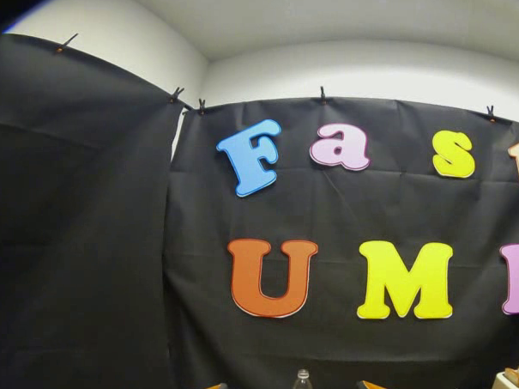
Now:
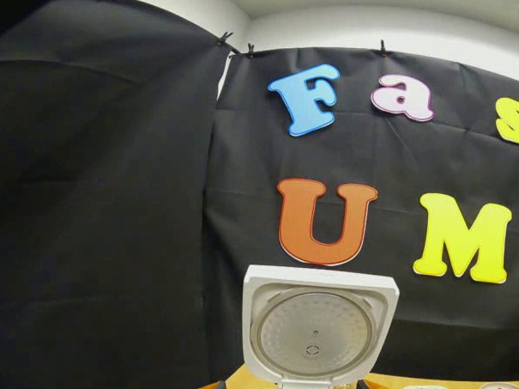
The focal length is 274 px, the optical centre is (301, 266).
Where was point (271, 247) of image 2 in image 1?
[226, 303]
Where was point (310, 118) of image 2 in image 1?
[255, 177]
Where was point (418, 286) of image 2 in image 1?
[363, 329]
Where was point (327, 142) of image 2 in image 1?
[270, 201]
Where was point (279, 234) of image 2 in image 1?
[231, 291]
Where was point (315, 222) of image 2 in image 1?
[263, 279]
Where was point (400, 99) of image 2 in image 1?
[337, 149]
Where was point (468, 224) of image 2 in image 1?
[408, 266]
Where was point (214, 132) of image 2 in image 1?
[170, 195]
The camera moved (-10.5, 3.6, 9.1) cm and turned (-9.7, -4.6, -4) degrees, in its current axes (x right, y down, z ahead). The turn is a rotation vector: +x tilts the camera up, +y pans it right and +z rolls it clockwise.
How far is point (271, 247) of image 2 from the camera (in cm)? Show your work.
Same point in image 1: (226, 303)
Lens distortion: too large to triangulate
Depth by eye ≈ 93.8 cm
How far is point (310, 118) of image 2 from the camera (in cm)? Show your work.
Same point in image 1: (255, 177)
Lens distortion: too large to triangulate
Depth by eye ≈ 86.9 cm
